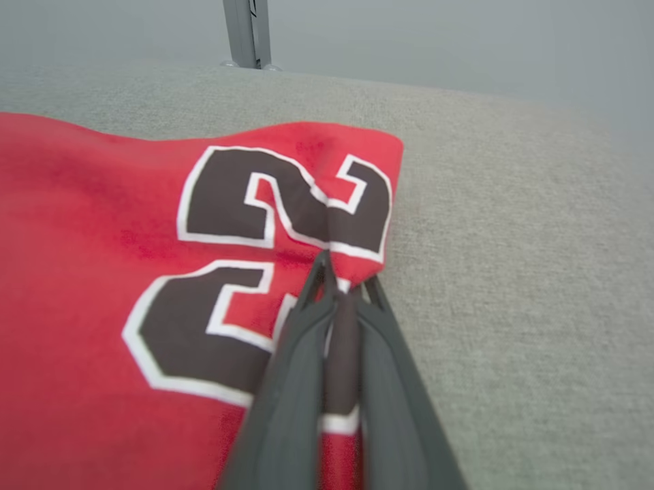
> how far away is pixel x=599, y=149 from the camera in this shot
8.7 in
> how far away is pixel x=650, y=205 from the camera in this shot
7.1 in
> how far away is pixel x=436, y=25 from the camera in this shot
18.0 in
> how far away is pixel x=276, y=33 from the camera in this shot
19.6 in
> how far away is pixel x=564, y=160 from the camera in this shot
8.0 in
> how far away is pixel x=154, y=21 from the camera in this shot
19.7 in
